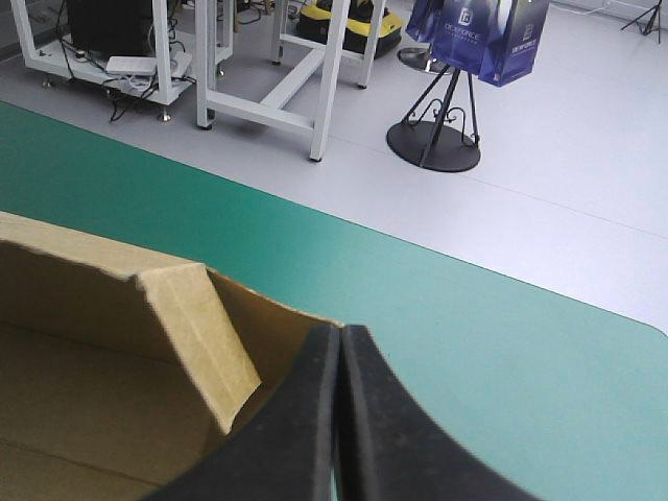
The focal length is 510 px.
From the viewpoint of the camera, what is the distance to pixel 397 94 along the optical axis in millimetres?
3114

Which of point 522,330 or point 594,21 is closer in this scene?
point 522,330

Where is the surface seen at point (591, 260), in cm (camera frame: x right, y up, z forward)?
(105.3, -13.9, 211.7)

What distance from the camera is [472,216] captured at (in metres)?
2.242

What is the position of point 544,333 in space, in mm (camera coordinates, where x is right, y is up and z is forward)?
(273, -138, 669)

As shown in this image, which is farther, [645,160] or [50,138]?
[645,160]

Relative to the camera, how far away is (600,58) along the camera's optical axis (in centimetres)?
415.9

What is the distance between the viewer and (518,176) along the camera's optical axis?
8.373 feet

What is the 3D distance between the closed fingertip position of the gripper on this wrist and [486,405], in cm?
50.9

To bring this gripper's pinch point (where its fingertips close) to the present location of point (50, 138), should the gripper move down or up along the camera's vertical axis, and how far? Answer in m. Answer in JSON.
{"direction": "up", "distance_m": 0.174}

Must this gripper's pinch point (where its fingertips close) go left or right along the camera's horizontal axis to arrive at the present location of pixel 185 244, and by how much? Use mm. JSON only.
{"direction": "left", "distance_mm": 201}

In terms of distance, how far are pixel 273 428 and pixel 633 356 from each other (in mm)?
716

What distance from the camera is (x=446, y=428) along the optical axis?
1.785 feet

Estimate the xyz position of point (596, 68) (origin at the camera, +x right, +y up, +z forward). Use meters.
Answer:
(2.009, 1.203, 3.964)

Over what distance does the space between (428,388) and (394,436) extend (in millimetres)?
535

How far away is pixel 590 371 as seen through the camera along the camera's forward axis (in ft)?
2.076

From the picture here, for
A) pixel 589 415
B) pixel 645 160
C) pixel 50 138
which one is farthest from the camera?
pixel 645 160

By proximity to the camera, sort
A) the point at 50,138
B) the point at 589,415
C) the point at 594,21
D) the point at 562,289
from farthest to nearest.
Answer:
the point at 594,21, the point at 562,289, the point at 50,138, the point at 589,415

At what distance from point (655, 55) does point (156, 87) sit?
414.8 cm

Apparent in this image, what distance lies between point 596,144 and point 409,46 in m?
1.472

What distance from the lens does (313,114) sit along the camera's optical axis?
2.699 m

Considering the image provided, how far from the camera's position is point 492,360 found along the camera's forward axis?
622 mm

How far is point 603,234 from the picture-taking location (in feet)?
7.458

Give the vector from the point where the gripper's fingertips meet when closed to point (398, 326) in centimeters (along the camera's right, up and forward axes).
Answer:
(8.0, -9.2, 52.0)

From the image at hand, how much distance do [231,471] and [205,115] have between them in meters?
2.557

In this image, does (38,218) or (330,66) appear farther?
(330,66)

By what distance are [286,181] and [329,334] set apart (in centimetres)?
216.9
